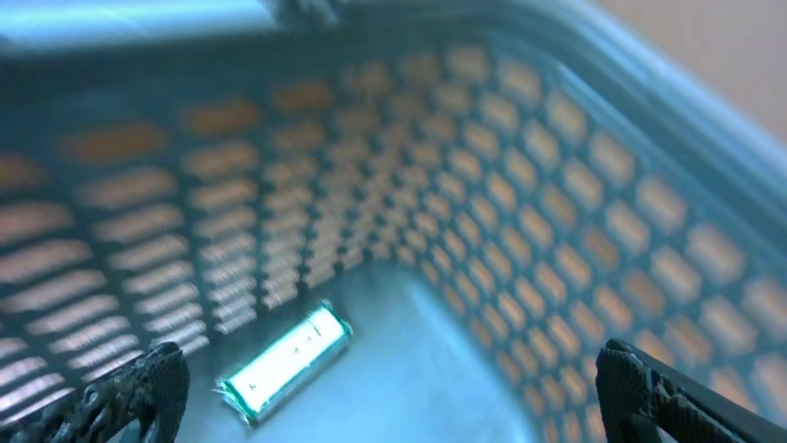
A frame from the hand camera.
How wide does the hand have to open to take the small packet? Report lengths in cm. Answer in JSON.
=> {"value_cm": 4}
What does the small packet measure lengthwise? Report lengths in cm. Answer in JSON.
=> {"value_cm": 9}
